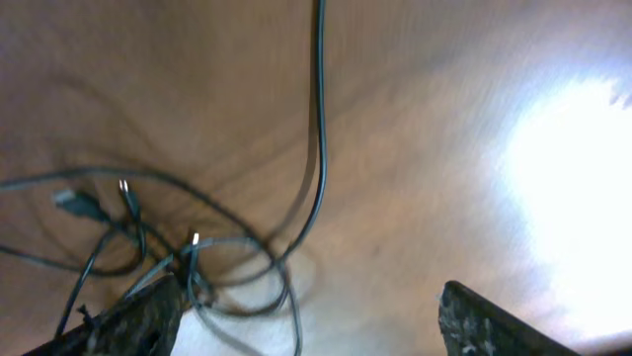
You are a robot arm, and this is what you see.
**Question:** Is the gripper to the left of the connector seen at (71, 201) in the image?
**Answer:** No.

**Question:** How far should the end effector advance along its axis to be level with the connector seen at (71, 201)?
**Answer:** 20.0 cm.

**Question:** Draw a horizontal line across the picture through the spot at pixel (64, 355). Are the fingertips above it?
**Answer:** Yes.

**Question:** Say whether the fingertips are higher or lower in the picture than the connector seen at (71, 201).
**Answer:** Lower.

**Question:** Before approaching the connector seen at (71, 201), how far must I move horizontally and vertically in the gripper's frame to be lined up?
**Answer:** 23.8 cm left, 8.0 cm down.

